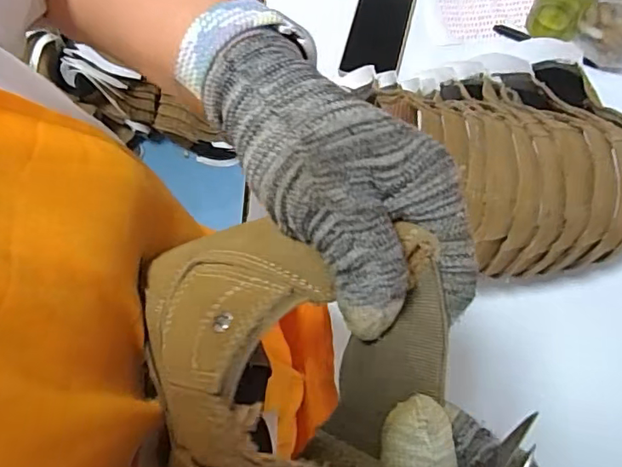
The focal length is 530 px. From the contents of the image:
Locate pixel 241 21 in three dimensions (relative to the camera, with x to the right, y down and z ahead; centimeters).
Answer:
(-3.0, -9.0, 21.9)

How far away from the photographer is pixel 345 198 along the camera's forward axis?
0.174 metres

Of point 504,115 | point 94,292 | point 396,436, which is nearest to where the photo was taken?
point 396,436

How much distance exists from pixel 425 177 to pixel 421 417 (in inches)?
3.14

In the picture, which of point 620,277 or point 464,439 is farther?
point 620,277

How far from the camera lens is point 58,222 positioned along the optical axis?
21.1 cm

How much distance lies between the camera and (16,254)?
0.633 ft

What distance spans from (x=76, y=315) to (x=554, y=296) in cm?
62.0

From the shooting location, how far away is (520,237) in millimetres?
487

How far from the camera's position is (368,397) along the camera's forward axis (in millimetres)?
197

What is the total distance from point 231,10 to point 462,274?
144 millimetres

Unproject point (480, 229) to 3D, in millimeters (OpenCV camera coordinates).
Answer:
(154, -5, 481)

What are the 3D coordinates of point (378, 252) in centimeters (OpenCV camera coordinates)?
(2.2, 0.6, 17.3)

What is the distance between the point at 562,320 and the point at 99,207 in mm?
612

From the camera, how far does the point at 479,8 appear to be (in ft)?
2.399

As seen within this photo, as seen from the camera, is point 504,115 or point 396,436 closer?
point 396,436

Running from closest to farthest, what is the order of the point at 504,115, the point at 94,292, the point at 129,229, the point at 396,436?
1. the point at 396,436
2. the point at 94,292
3. the point at 129,229
4. the point at 504,115

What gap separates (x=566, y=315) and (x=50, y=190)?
0.637 m

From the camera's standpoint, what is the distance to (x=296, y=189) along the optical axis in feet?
0.582

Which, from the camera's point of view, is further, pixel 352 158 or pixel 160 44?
pixel 160 44

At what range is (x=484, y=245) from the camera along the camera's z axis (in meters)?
0.498

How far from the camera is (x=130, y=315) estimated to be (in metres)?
0.245

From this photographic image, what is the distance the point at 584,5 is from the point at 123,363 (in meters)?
0.715
